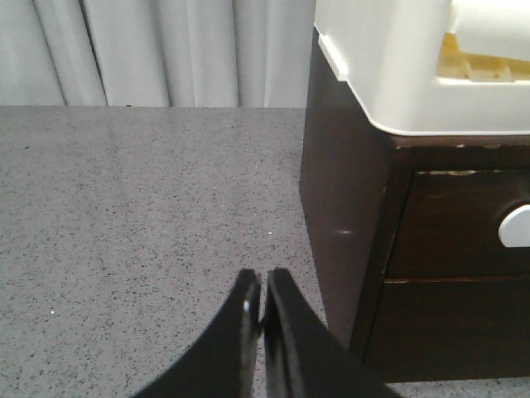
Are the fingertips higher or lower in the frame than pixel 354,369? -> higher
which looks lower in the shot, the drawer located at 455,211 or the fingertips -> the fingertips
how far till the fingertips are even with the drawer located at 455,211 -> 101 millimetres
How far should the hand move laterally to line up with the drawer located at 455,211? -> right by 103 millimetres
